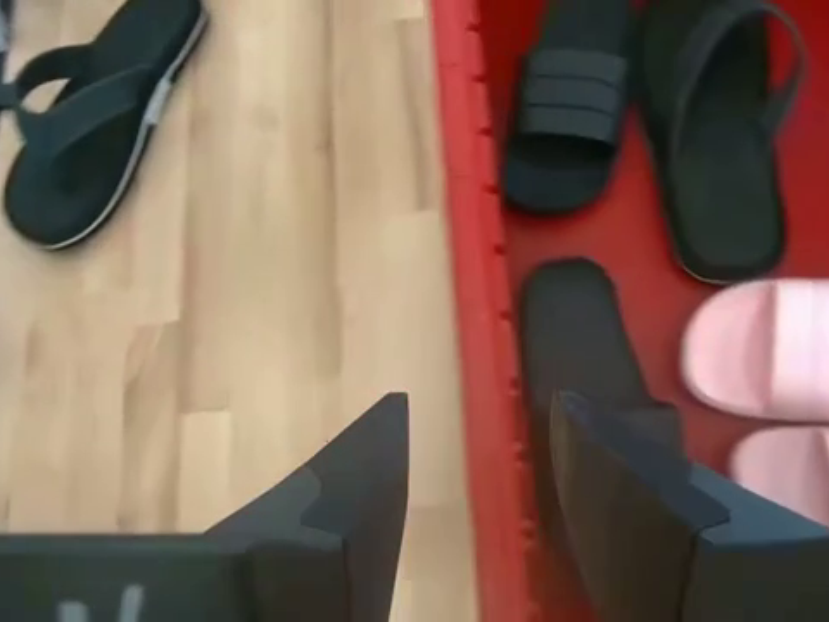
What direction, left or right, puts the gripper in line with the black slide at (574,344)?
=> It's right for the black slide at (574,344).
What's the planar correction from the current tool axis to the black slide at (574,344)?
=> It's 89mm right and 106mm down in the gripper's frame.
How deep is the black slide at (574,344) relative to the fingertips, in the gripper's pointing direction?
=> 273mm from the fingertips.
